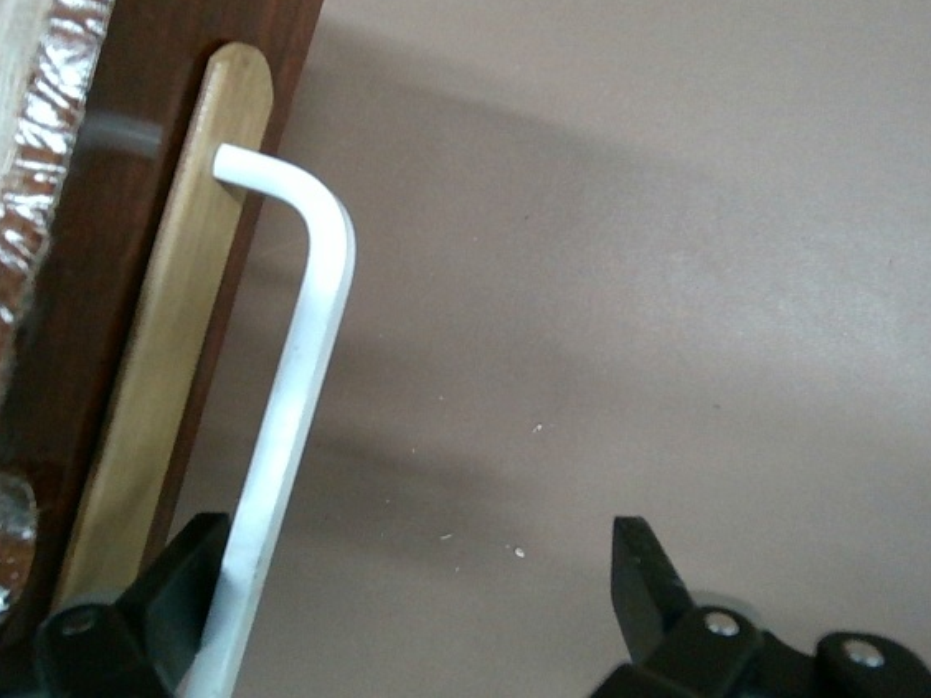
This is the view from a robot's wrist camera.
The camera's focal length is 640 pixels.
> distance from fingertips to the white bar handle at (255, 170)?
10.2 centimeters
